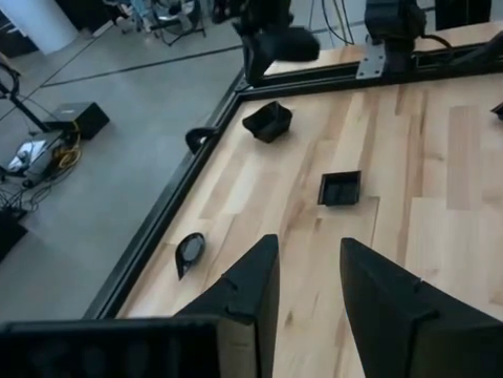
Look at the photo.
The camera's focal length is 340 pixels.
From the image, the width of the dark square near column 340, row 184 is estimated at 0.060m.
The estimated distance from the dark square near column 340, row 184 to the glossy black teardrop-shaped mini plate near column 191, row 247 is 0.255m.
